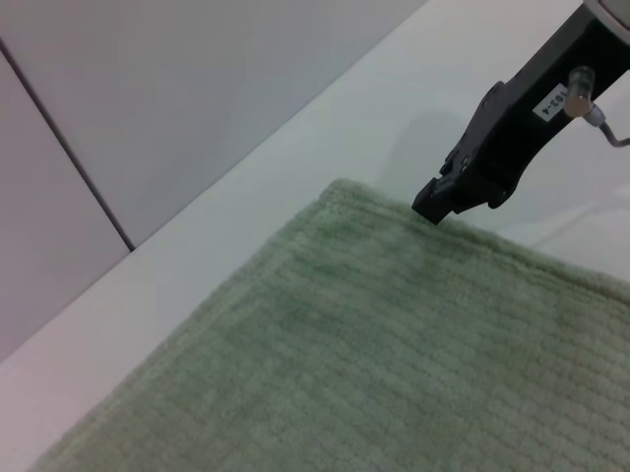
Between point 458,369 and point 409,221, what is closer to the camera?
point 458,369

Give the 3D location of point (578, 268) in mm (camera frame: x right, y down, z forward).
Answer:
(149, 17, 334)

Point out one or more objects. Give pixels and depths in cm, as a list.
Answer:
- pale panelled wall (148, 108): 39.5 cm

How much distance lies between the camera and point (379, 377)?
318 millimetres

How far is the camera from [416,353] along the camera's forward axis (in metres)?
0.32

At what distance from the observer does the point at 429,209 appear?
0.36 m

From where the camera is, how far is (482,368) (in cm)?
31.0

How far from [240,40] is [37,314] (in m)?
0.23

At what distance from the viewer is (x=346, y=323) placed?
34.6 centimetres

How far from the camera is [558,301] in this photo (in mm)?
325

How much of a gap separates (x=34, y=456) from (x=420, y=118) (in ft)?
1.14

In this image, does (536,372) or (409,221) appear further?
(409,221)

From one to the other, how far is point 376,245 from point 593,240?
126 millimetres

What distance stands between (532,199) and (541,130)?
118mm

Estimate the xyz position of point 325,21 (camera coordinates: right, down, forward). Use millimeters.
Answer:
(14, -175, 485)

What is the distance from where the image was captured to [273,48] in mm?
453

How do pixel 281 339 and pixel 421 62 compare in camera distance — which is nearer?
pixel 281 339

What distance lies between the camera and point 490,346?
0.32 metres
